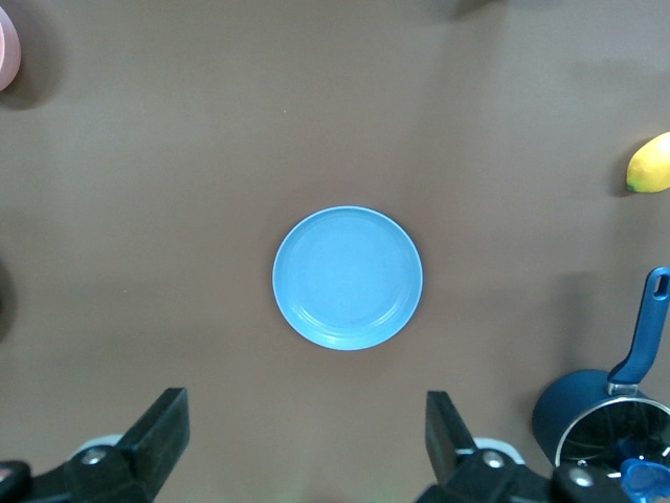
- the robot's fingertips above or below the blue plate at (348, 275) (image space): below
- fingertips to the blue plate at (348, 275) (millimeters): 394
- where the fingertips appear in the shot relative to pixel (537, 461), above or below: above
